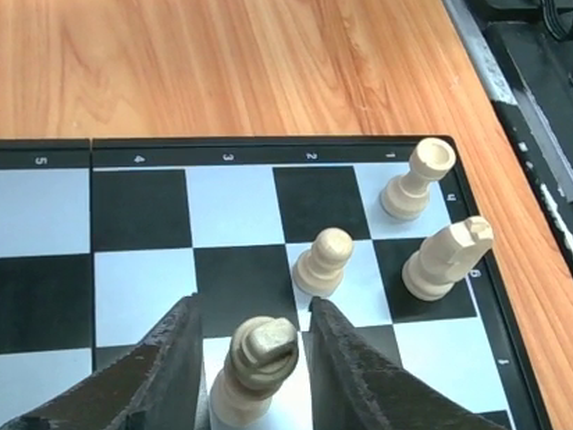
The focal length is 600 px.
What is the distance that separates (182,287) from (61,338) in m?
0.040

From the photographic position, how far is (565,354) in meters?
0.227

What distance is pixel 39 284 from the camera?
0.181 meters

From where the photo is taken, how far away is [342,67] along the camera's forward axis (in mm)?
278

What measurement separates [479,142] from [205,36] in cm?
13.0

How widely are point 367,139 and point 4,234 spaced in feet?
0.446

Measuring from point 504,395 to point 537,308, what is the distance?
0.174ft

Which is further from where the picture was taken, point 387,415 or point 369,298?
point 369,298

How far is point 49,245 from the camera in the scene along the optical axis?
0.188 m

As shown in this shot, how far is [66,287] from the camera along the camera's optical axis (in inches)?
7.18

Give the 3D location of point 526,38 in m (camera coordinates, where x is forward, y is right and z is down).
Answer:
(0.316, 0.123, -0.090)

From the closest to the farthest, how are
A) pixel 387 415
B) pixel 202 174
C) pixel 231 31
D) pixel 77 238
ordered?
pixel 387 415 → pixel 77 238 → pixel 202 174 → pixel 231 31

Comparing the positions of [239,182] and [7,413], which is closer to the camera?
[7,413]

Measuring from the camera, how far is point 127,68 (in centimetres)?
25.1

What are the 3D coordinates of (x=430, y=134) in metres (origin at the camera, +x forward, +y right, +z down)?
(0.268, 0.063, -0.035)

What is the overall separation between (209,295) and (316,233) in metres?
0.045

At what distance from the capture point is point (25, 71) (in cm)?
24.0

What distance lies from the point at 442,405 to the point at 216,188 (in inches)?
5.53

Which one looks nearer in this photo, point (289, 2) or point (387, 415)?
point (387, 415)

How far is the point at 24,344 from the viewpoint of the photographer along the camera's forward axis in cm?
17.1

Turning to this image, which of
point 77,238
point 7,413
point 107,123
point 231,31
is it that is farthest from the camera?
point 231,31

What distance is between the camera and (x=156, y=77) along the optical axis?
25.2 centimetres

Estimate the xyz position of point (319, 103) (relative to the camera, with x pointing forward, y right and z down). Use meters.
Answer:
(0.264, 0.014, -0.048)
